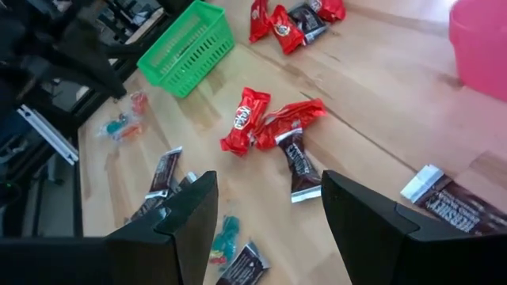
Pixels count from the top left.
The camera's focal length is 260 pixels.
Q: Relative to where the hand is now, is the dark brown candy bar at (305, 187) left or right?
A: right
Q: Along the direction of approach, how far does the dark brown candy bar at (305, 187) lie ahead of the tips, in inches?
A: 4.1 in
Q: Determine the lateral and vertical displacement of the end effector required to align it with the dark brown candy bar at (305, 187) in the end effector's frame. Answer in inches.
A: 1.4 in right, 2.5 in down
